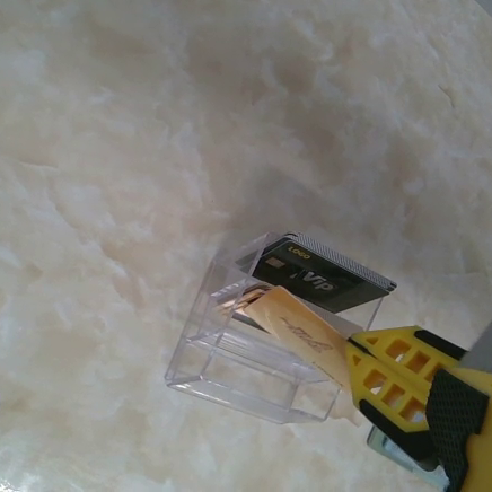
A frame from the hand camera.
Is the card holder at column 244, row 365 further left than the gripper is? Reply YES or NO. NO
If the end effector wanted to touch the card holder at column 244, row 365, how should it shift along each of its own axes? 1.0 inches to the right, 6.6 inches down, 7.2 inches forward
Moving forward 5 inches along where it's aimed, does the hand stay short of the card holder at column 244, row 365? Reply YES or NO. YES
